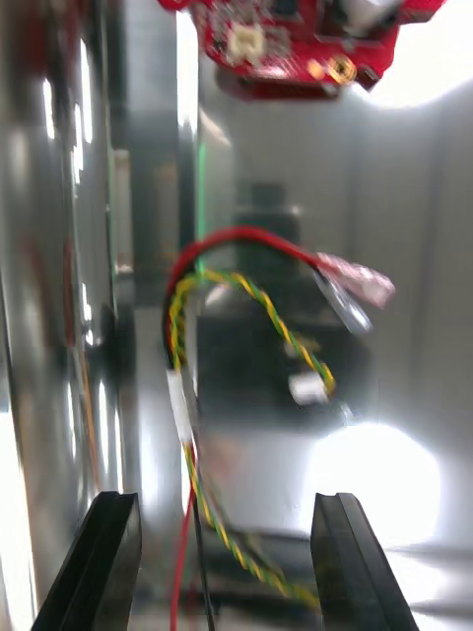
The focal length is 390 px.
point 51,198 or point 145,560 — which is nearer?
point 51,198

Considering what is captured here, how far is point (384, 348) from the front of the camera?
0.125 metres

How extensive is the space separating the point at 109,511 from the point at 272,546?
78 millimetres

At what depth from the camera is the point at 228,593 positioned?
0.492 feet

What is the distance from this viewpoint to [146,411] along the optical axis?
13.8 cm

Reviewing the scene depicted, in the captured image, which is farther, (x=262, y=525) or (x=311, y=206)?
(x=262, y=525)

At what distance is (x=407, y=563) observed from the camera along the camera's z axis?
0.140 metres

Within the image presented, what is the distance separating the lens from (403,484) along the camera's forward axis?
13.3cm

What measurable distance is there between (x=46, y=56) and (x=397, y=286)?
0.123 m

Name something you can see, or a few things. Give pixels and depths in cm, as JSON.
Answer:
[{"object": "circuit board", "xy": [296, 40], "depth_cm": 9.7}]

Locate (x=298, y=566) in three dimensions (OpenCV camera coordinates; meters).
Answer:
(0.026, 0.094, 0.145)

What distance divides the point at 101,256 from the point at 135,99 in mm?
49

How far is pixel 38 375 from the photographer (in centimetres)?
11.9

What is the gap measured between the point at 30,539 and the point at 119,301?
81mm

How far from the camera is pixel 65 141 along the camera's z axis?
0.381ft

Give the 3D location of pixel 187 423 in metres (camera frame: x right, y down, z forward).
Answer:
(-0.014, 0.038, 0.137)

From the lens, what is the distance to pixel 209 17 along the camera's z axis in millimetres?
97
